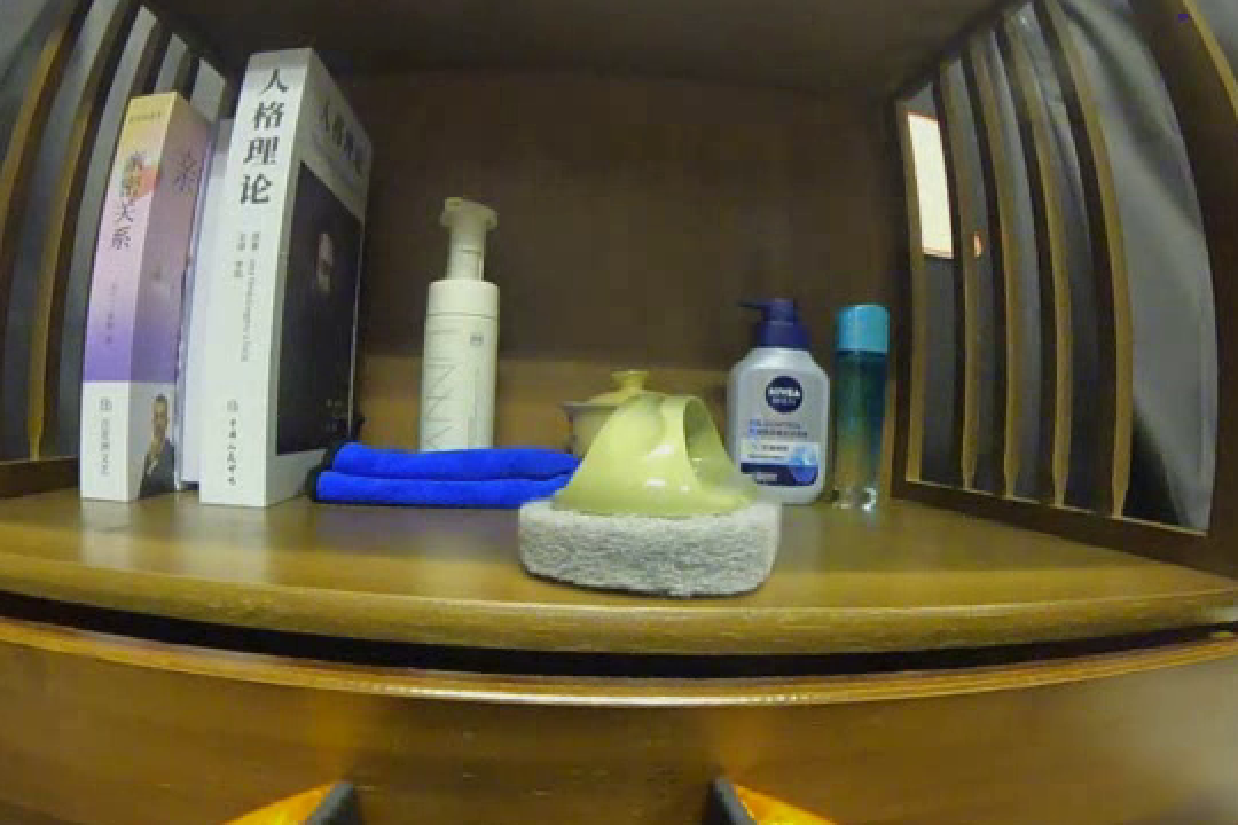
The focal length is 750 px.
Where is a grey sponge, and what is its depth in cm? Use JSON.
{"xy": [592, 548], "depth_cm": 20.1}
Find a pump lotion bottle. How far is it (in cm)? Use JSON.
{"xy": [459, 303], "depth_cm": 41.7}
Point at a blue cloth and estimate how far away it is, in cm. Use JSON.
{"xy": [367, 464], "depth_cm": 36.6}
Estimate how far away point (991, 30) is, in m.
0.317
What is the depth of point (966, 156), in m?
0.394
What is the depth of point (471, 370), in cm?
42.2
